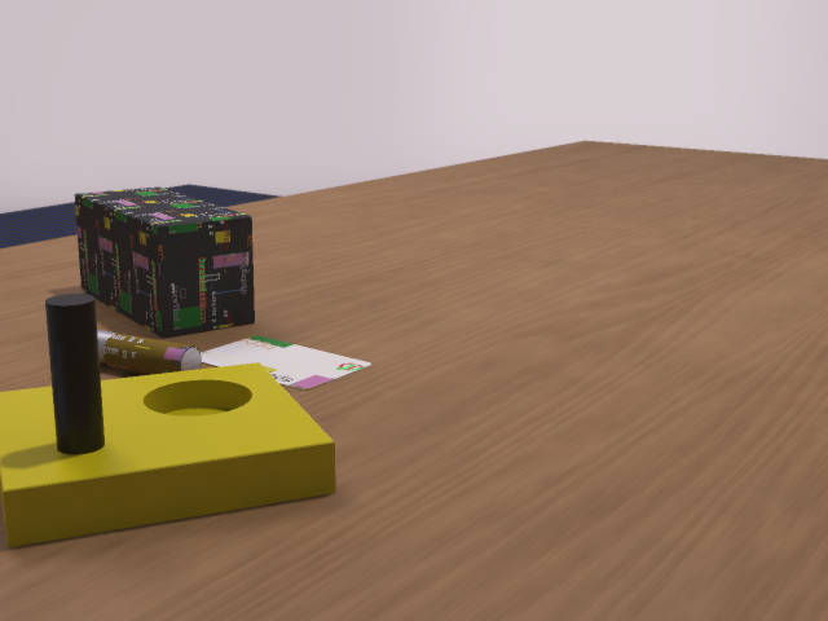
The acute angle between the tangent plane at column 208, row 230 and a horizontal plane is 90°.
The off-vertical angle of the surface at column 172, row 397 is 0°.
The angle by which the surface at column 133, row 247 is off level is 90°.
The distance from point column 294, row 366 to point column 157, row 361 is 71 mm.
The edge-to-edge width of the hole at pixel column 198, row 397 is 46 mm.
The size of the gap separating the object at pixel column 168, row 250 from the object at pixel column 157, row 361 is 43 mm.
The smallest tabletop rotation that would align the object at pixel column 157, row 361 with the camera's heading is 64°.
